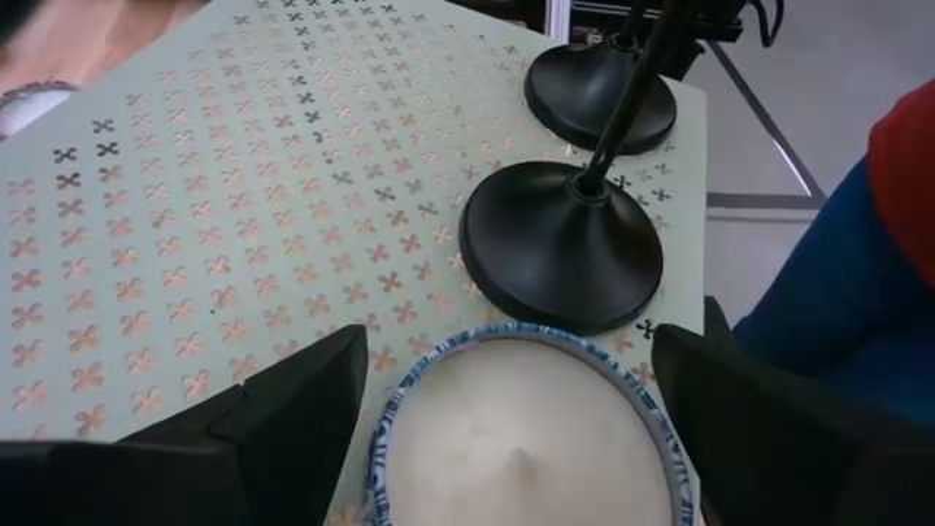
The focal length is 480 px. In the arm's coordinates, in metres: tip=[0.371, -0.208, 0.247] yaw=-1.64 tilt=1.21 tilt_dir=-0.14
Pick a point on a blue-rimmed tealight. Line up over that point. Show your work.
Blue-rimmed tealight: at (522, 440)
Going straight down, the gripper lands at: (512, 354)
Error right in the picture ≈ 0.002 m
Error up in the picture ≈ -0.017 m
Picture right, in the arm's axes = (cos(yaw), sin(yaw)) = (cos(-1.64), sin(-1.64)) = (-0.069, -0.998)
Picture up, in the arm's axes = (-sin(yaw), cos(yaw)) = (0.998, -0.069)
Move = error right × picture right + error up × picture up = 0.002 × (-0.069, -0.998) + (-0.017) × (0.998, -0.069) = (-0.017, -0.001) m
Goal = tip + move = (0.371, -0.208) + (-0.017, -0.001) = (0.354, -0.209) m
Distance to move = √((-0.017)² + (-0.001)²) = 0.017 m
Lined up before moving (within 0.02 m)? 0.017 < 0.02, so yes
